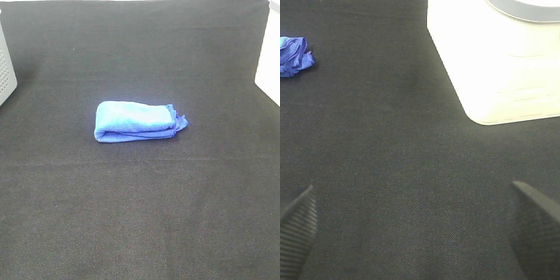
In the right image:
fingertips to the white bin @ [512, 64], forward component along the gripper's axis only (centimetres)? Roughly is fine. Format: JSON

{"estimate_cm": 24}

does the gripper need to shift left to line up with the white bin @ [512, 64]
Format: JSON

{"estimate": false}

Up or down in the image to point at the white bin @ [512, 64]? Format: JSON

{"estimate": "up"}

